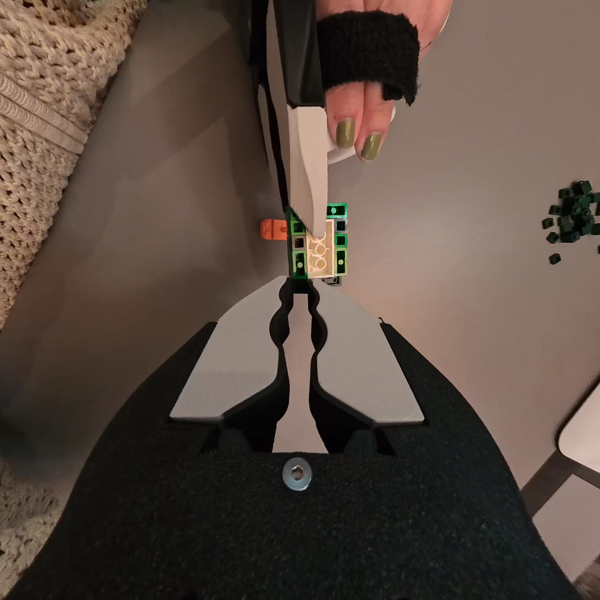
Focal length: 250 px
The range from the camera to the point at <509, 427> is 29 centimeters.
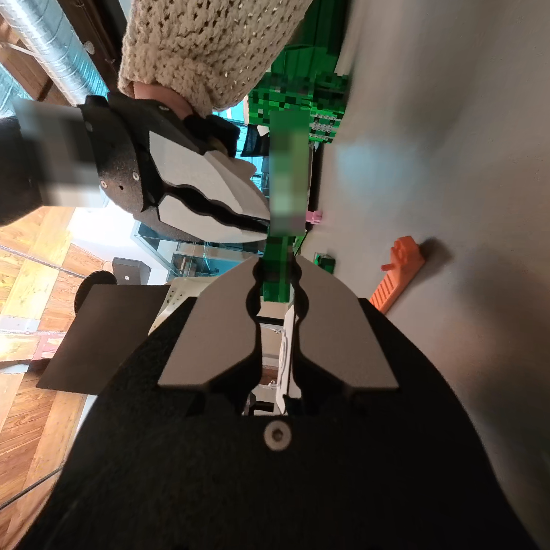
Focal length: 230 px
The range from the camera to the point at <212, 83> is 21 centimeters.
